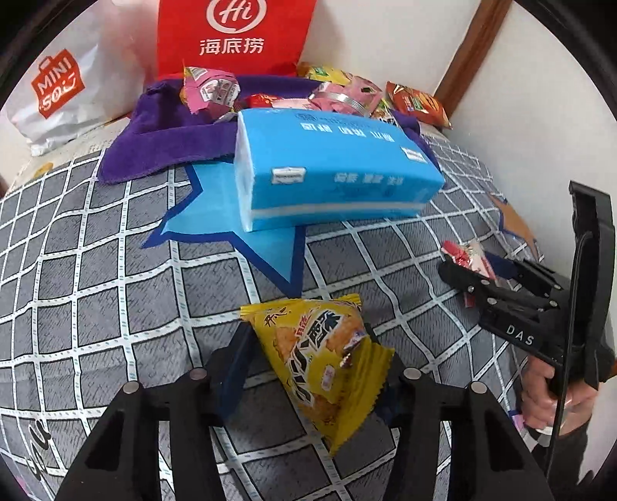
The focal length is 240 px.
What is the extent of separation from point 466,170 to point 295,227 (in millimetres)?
374

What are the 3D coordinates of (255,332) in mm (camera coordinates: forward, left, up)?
(110, 24, -32)

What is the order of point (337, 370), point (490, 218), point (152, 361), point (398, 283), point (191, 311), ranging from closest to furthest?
1. point (337, 370)
2. point (152, 361)
3. point (191, 311)
4. point (398, 283)
5. point (490, 218)

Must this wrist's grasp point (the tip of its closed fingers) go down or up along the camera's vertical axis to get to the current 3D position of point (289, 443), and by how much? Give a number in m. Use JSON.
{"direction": "down", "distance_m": 0.051}

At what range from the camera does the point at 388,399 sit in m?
0.071

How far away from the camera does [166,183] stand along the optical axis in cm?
16.3

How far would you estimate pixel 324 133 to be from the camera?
141mm

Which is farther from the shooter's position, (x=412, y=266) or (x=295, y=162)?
(x=412, y=266)

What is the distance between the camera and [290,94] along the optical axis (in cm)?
30.2

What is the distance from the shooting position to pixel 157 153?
15.5 cm

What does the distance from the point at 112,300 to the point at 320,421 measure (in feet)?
0.441

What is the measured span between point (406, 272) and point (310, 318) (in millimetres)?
113

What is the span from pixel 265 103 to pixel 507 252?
1.144 feet

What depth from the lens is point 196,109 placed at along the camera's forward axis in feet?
0.540

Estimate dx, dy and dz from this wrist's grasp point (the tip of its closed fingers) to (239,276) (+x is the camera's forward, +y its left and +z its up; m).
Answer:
(0.009, 0.039, 0.029)

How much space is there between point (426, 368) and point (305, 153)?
0.488 ft

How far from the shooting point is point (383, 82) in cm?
43.3

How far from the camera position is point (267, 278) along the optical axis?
144 millimetres

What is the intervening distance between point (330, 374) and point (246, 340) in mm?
43

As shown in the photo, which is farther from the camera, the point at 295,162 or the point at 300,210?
the point at 300,210

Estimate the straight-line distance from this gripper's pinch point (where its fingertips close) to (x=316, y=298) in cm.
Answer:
2.3

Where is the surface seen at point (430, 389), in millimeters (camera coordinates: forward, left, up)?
(64, -43, -41)

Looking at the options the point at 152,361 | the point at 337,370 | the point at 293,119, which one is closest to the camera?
the point at 337,370

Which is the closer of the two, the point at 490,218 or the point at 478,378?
the point at 478,378

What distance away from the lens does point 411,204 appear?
0.182 metres

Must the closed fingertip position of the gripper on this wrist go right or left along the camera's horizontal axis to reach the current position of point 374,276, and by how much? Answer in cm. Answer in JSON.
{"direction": "right", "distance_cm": 5.0}

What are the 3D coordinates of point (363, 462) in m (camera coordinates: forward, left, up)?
(0.094, -0.032, -0.106)
